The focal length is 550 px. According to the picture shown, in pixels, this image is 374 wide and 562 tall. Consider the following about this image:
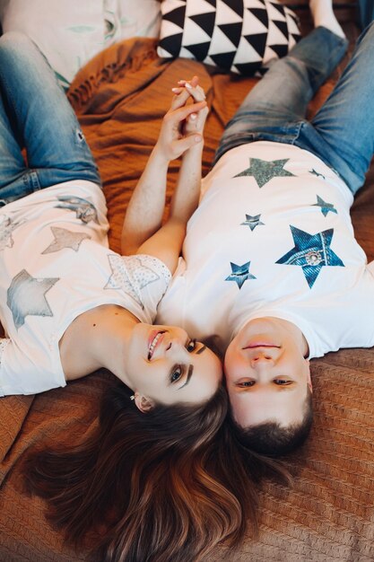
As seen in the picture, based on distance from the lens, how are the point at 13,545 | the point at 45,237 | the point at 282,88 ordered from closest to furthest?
the point at 13,545, the point at 45,237, the point at 282,88

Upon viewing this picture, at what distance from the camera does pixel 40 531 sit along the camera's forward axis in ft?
3.26

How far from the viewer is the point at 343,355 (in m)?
1.19

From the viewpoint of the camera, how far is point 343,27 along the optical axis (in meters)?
1.94

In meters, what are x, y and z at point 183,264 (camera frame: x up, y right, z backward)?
(0.04, -0.01, -1.24)

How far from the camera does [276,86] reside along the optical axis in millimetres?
1538

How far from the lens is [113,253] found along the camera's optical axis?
3.99 ft

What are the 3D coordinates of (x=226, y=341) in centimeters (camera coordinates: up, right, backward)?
(-13, 9, -120)

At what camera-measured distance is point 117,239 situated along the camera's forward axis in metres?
1.41

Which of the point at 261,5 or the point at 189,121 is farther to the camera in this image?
the point at 261,5

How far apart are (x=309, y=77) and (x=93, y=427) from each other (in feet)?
3.98

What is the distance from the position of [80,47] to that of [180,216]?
0.71 m

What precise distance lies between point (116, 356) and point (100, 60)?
41.4 inches

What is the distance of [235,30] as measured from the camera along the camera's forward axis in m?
1.71

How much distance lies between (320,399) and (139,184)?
650mm

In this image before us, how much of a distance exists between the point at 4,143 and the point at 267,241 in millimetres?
685

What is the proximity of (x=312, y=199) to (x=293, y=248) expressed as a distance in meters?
0.15

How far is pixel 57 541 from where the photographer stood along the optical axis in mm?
981

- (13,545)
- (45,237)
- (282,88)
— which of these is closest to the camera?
(13,545)

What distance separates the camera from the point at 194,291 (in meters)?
1.19

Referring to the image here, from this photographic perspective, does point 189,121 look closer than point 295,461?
No

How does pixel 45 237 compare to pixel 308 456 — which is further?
pixel 45 237

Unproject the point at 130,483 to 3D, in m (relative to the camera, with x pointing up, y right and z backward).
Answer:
(-0.37, -0.10, -1.01)
